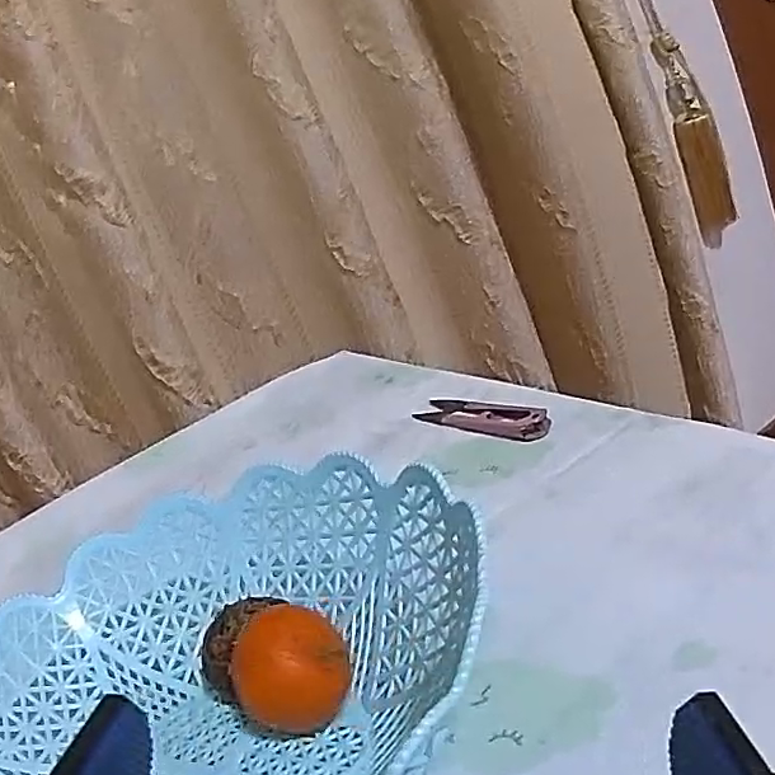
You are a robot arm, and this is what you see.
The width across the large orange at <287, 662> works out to 3.8 cm.
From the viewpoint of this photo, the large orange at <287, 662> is 22.7 cm away.
